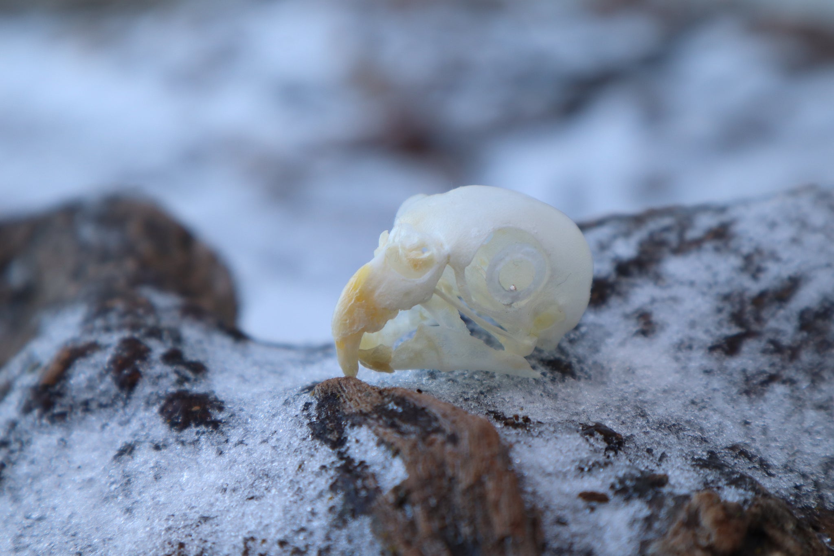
From the camera, how far is the parakeet skull at (465, 280) (centimeters)? Number only.
Answer:
9.6
How far back from the lens is the upper beak at (358, 317) (centimeters)? Number only.
Answer:
9.2
